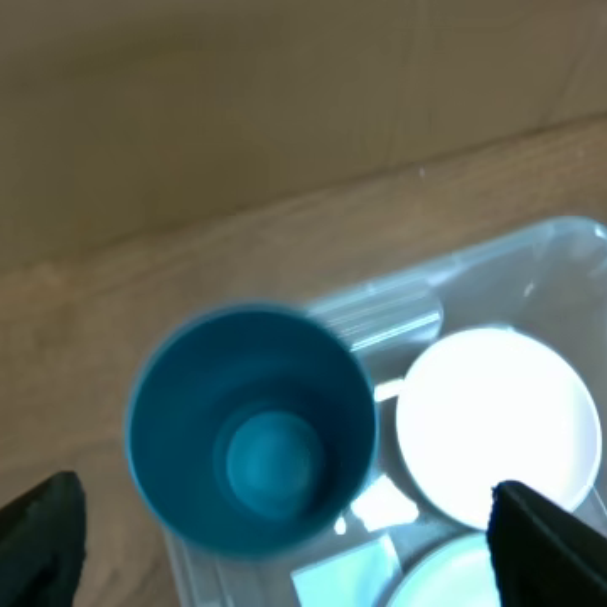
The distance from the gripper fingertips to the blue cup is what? 0.240 m in a straight line.
